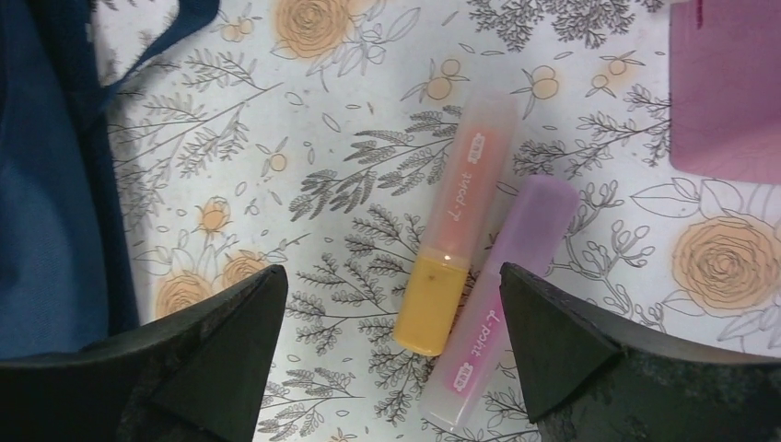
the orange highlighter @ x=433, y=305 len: 12 centimetres.
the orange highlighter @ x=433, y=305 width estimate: 2 centimetres.
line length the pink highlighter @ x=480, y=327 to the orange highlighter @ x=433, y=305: 2 centimetres.
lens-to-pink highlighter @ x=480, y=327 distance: 17 centimetres.
